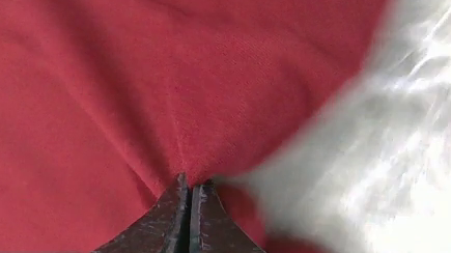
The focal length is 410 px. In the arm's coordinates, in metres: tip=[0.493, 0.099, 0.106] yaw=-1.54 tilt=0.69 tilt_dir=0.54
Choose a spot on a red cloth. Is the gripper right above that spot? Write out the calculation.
Red cloth: pixel (78, 44)
Where the gripper would land: (243, 138)
Error right in the picture ≈ -0.105 m
Error up in the picture ≈ 0.043 m
Picture right, in the arm's axes = (cos(yaw), sin(yaw)) = (cos(-1.54), sin(-1.54)) = (0.031, -1.000)
Picture up, in the arm's axes = (-sin(yaw), cos(yaw)) = (1.000, 0.031)
Move = error right * picture right + error up * picture up = -0.105 * (0.031, -1.000) + 0.043 * (1.000, 0.031) = (0.040, 0.106) m
New position = tip + move = (0.493, 0.099) + (0.040, 0.106) = (0.533, 0.205) m
Length of the move = sqrt(0.040^2 + 0.106^2) = 0.113 m
Lined up (within 0.02 m)? 0.113 >= 0.02, so no
